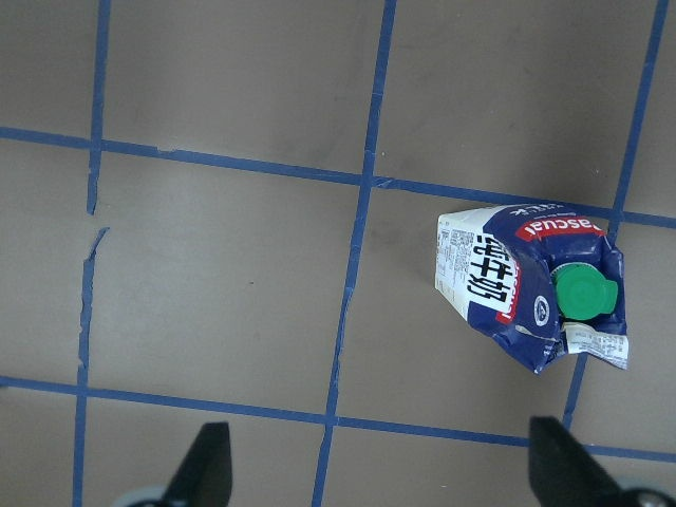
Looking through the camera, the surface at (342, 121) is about 17.3in away.
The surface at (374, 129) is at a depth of 17.4in.
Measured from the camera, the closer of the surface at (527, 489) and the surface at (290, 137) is the surface at (290, 137).
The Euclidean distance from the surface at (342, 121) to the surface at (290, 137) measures 1.9in.
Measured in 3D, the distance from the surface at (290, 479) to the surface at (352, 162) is 12.9in.
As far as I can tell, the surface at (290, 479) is 19.7in from the camera.
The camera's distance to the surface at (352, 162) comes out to 17.5in.
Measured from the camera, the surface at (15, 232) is 17.8in away.
